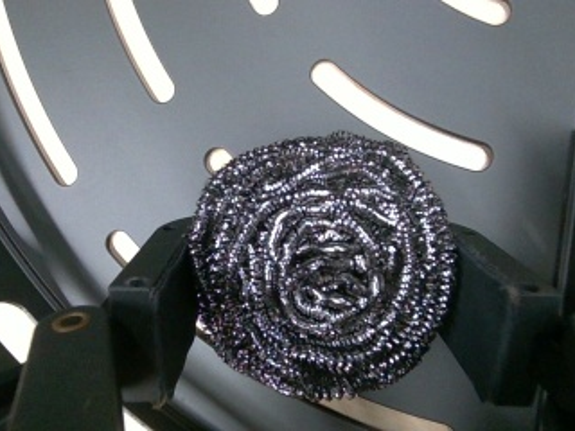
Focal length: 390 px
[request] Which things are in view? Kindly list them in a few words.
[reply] Metallic scourer, gripper jaws, dark slotted surface
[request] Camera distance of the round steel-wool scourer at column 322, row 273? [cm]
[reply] The round steel-wool scourer at column 322, row 273 sits about 6.7 centimetres away.
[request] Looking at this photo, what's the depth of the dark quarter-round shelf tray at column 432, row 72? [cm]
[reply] Maybe 11.3 centimetres.
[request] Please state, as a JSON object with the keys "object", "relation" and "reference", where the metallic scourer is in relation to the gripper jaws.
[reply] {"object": "metallic scourer", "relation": "between", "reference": "gripper jaws"}
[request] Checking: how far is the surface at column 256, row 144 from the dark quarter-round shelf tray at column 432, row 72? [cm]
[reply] roughly 5.5 centimetres
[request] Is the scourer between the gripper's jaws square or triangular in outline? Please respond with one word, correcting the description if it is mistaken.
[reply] Round
